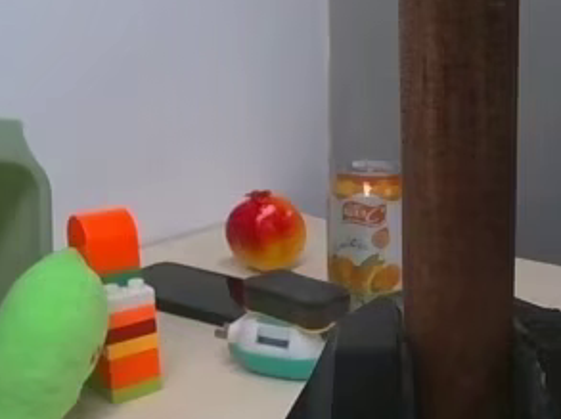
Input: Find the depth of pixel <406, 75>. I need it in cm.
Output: 8.1
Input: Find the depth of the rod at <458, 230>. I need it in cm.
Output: 7.8
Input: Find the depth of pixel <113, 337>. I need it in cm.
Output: 43.5
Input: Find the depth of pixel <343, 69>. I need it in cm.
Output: 88.5
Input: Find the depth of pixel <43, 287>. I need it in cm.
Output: 39.7
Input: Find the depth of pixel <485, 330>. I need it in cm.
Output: 7.8
